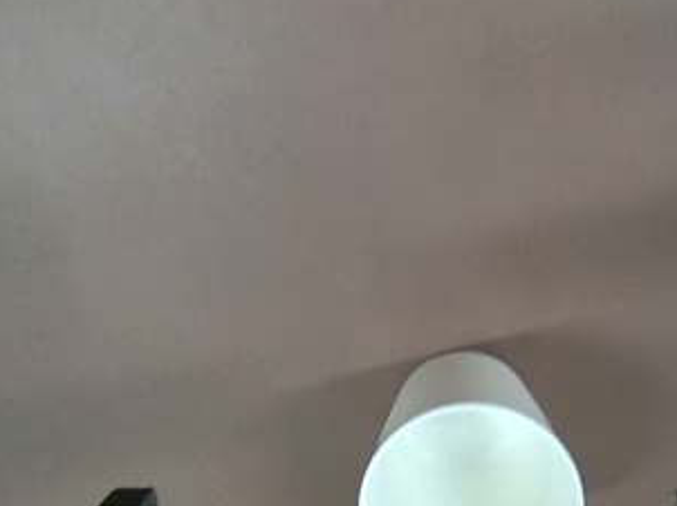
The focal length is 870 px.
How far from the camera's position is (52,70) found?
0.356 meters

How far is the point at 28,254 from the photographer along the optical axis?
1.229 feet

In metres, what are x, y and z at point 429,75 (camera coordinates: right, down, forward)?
(0.036, -0.071, 0.341)

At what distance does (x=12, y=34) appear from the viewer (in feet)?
1.164

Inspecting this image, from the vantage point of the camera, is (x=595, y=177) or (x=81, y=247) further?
(x=81, y=247)

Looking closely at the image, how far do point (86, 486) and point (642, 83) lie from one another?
0.949 ft

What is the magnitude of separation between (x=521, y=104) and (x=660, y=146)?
6.0 cm

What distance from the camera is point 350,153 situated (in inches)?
13.82

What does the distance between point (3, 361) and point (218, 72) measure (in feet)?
0.498

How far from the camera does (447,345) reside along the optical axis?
1.199 ft

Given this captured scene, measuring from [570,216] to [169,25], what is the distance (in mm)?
176

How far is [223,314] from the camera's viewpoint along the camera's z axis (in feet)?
1.220

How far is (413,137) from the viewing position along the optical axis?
34.7cm

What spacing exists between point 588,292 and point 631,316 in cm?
2.1

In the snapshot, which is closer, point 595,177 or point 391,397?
point 595,177

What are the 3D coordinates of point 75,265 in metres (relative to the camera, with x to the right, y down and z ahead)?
(-0.105, 0.004, 0.374)

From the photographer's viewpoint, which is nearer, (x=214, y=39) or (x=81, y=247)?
(x=214, y=39)

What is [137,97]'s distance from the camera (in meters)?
0.355

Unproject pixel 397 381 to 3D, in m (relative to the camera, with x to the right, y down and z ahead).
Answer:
(0.026, 0.054, 0.371)

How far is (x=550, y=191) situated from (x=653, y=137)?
0.155 ft

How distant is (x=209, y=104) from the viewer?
35.3cm
